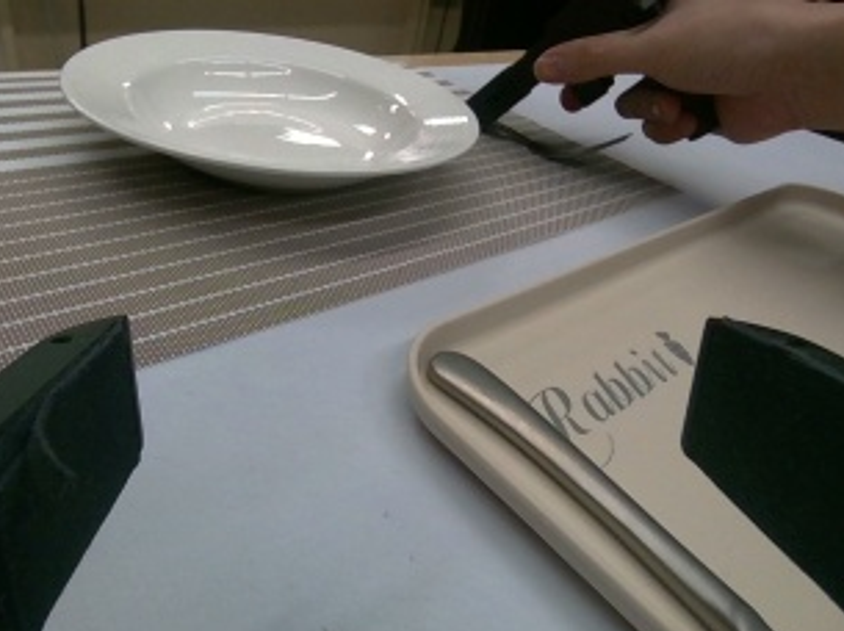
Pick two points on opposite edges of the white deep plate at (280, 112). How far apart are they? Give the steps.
Physical size ~ 19.8 cm
Opposite edges: (63, 86), (475, 137)
Apparent size = sqrt((475 - 63)**2 + (137 - 86)**2) = 415 px
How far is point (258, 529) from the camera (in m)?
0.15
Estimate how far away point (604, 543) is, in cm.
15.6
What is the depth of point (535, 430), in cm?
18.1
